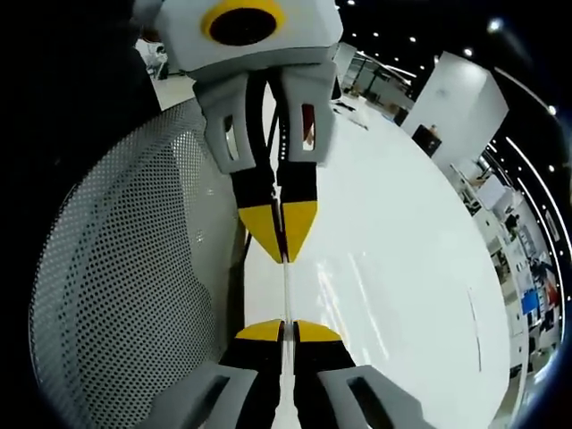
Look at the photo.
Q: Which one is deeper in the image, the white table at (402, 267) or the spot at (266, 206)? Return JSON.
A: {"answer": "white table at (402, 267)"}
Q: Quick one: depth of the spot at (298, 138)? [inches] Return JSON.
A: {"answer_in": 4}
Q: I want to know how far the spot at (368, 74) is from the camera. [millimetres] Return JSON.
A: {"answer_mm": 3712}
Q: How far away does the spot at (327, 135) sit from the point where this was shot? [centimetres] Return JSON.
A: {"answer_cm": 10}
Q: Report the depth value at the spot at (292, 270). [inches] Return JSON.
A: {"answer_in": 9}
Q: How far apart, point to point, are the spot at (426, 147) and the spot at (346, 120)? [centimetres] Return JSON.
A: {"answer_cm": 184}
